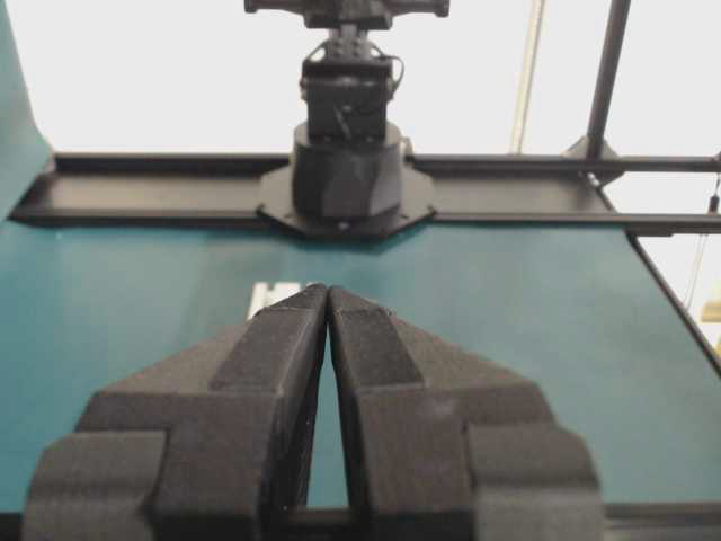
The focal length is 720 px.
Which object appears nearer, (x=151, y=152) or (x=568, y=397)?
(x=568, y=397)

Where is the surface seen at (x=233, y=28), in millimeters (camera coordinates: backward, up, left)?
(-1056, 350, 167)

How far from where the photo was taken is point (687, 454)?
51.4 cm

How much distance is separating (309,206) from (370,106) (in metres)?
0.135

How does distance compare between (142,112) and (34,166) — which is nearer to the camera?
(34,166)

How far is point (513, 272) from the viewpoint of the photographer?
2.383 ft

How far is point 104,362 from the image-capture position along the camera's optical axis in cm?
59.2

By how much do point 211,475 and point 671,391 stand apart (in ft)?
1.848

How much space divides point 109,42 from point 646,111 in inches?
34.37

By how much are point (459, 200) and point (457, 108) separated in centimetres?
32.3

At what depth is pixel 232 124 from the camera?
1141mm

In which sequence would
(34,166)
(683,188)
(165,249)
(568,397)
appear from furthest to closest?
1. (683,188)
2. (34,166)
3. (165,249)
4. (568,397)

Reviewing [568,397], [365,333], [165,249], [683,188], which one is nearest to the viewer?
[365,333]

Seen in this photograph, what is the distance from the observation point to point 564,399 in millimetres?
562

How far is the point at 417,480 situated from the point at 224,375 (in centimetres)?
3.3

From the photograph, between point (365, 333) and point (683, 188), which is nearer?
point (365, 333)

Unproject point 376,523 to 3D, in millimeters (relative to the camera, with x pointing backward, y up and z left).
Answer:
(-84, -30, -3)

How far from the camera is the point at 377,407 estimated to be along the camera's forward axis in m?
0.093

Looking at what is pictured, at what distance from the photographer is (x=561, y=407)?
1.818 ft

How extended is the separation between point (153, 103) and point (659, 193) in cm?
78.6

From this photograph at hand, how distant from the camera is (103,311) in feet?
2.160

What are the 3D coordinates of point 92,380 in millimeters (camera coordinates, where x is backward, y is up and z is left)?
(-573, -92, 204)

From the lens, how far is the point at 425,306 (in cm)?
67.1
